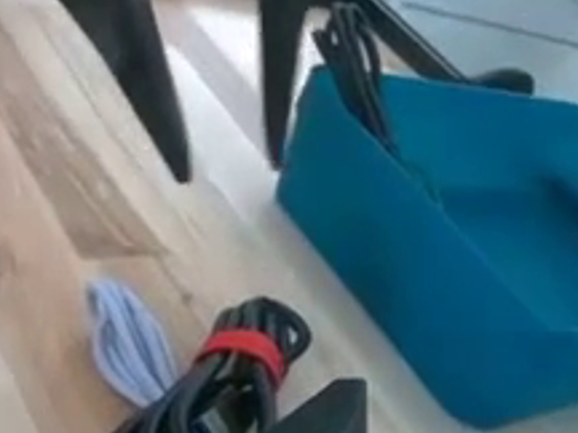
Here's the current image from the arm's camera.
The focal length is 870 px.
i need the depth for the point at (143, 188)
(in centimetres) 40.6
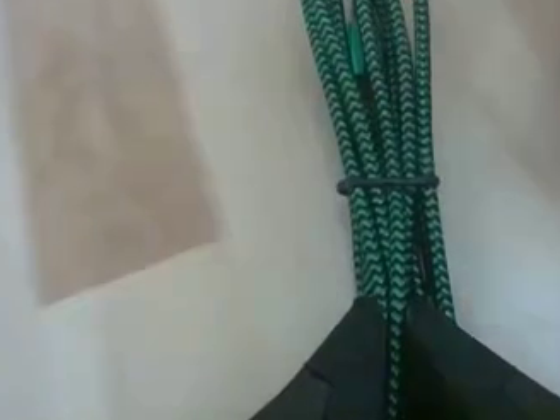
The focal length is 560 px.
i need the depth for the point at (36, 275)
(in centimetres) 13.5
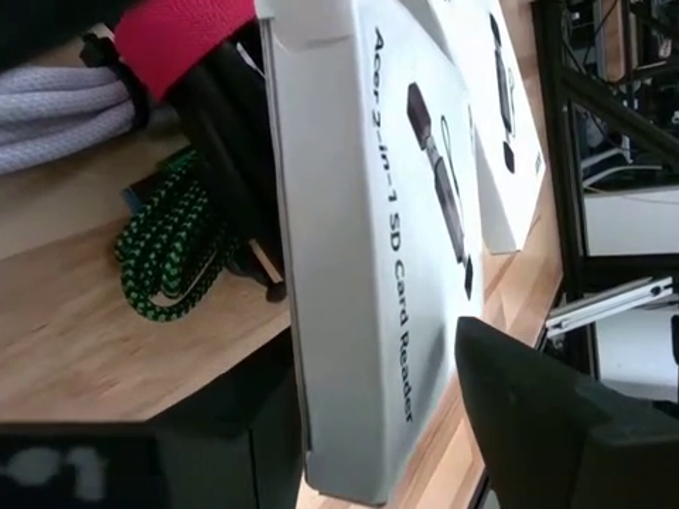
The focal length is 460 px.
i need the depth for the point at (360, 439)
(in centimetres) 7.4
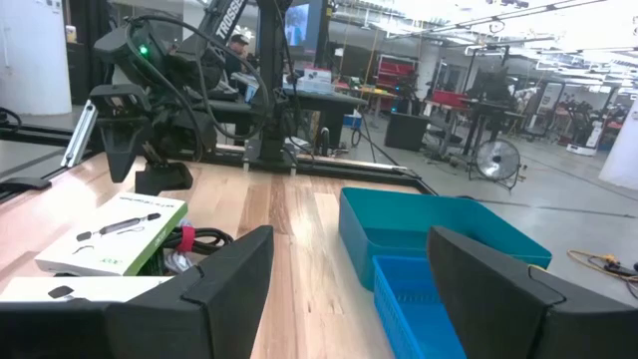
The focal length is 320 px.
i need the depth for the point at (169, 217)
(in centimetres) 34.7
